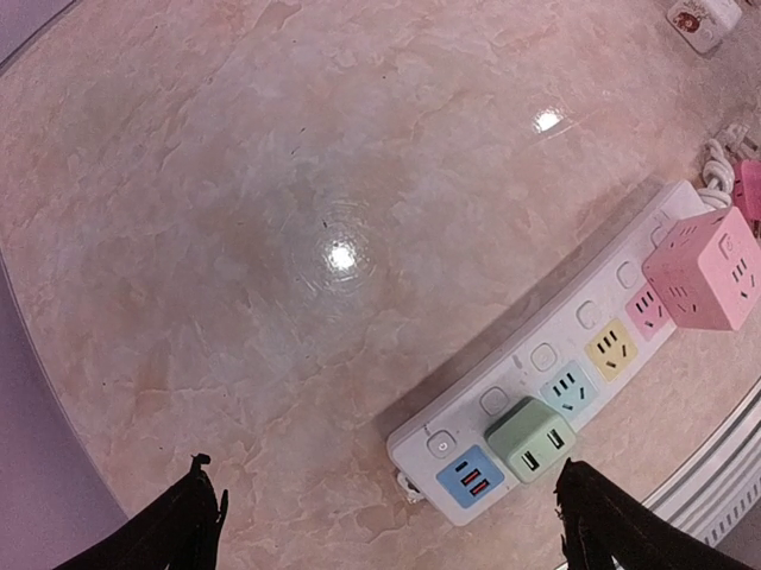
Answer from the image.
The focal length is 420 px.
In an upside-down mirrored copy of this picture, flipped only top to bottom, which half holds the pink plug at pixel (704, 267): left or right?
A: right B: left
A
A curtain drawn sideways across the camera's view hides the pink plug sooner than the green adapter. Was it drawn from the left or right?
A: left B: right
B
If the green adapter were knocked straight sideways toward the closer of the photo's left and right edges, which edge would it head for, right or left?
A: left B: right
B
